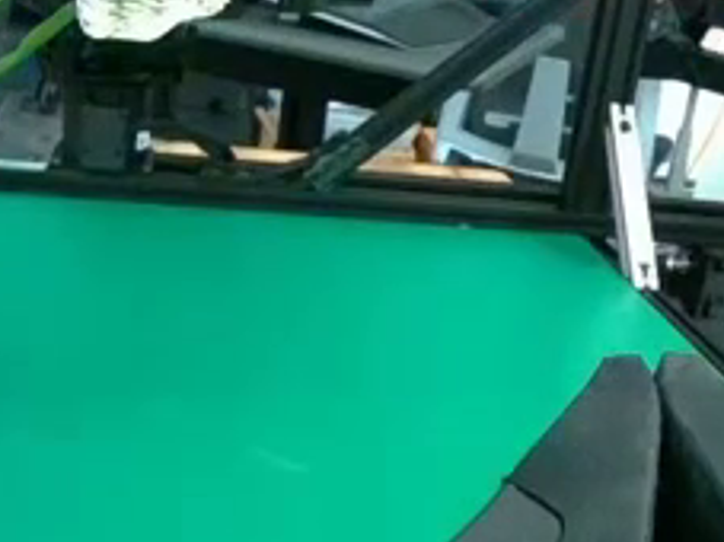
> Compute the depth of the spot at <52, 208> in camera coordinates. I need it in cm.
about 71.8 cm
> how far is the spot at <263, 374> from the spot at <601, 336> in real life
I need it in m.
about 0.216 m
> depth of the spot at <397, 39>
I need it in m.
about 1.152 m
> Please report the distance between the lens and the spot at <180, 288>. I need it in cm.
about 62.1 cm
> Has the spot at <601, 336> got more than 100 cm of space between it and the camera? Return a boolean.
false
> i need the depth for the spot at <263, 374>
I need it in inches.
about 21.1 in
